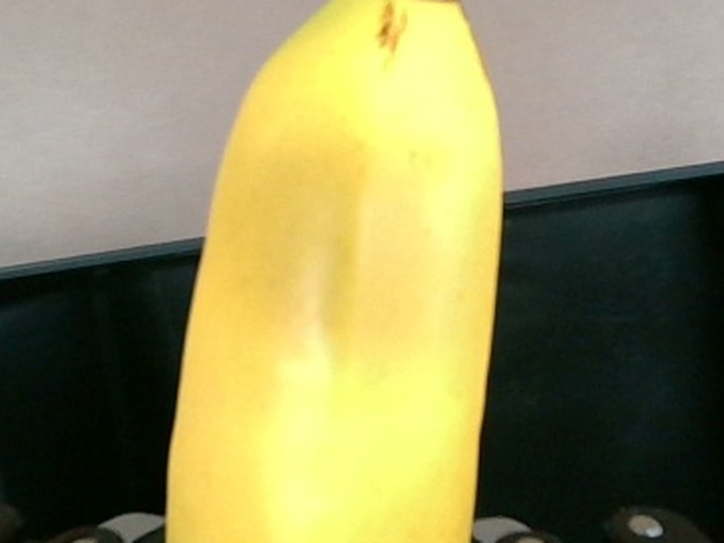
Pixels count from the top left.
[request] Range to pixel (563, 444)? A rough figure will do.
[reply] I'd say 363 mm.
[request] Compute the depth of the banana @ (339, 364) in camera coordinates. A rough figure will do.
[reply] Roughly 100 mm from the viewpoint.
